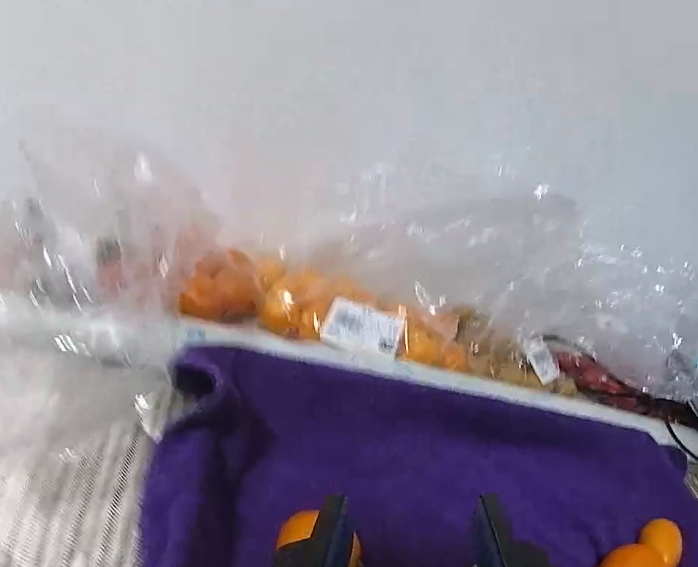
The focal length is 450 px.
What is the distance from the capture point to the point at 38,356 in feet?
0.776

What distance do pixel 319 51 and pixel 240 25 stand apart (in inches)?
2.86

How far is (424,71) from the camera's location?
1.212 ft

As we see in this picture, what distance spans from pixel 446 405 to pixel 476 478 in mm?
50

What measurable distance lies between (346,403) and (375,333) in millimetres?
88

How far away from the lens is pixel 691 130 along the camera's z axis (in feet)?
1.334

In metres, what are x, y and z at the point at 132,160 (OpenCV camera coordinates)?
(-0.107, -0.066, 0.202)

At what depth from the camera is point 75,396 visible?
0.737 feet

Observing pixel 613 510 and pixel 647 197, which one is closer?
pixel 613 510

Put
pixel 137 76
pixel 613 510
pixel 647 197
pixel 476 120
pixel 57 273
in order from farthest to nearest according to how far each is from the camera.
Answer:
pixel 647 197 > pixel 476 120 > pixel 137 76 > pixel 613 510 > pixel 57 273

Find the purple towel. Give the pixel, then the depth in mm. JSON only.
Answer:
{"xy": [419, 440], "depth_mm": 260}

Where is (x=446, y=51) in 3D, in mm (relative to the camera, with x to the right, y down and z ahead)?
(77, -213, 364)

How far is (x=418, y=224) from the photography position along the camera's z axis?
1.322 feet

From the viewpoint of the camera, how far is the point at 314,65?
0.357 meters

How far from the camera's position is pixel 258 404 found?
237 mm

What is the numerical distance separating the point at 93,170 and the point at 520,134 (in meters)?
0.359

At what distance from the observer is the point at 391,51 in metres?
0.359

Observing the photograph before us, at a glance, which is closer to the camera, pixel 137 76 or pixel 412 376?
pixel 412 376
